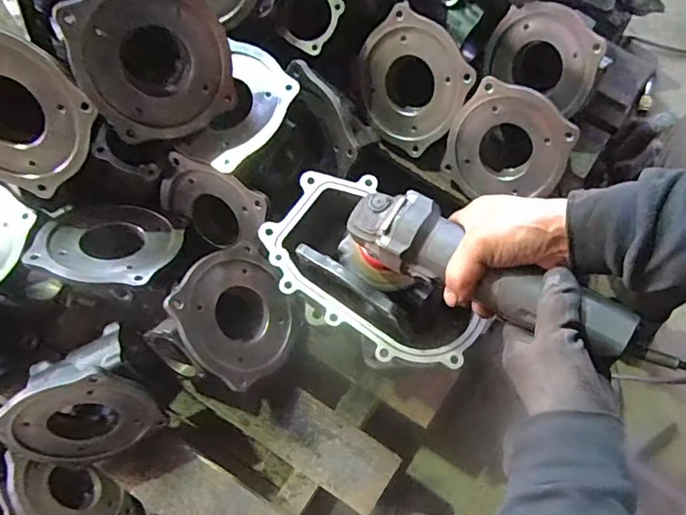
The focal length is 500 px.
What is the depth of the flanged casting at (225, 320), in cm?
66.8
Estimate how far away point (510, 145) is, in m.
0.68
